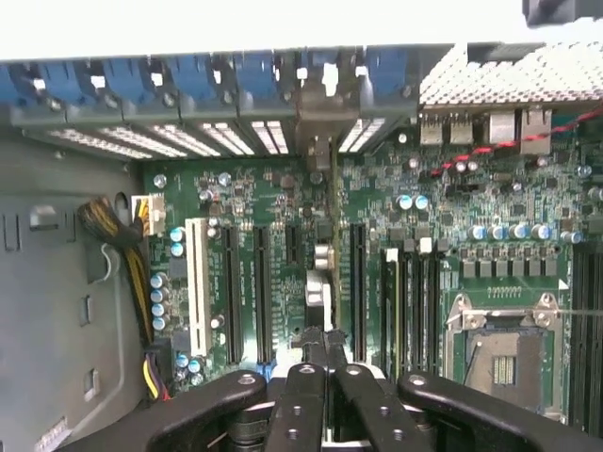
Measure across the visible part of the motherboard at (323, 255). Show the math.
Physical size: about 27.8 cm
Opposite edges: (150, 242), (575, 275)
Size in pixels = sqrt((575 - 150)^2 + (275 - 242)^2) = 426 px
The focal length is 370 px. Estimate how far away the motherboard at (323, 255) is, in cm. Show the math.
Depth = focal length * physical size / size in pixels = 370 * 27.8 / 426 = 24.1 cm
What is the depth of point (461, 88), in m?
0.17
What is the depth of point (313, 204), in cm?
23.9
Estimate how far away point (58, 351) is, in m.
0.17
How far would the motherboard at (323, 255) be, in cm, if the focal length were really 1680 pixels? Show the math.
Depth = focal length * physical size / size in pixels = 1680 * 27.8 / 426 = 109.6 cm
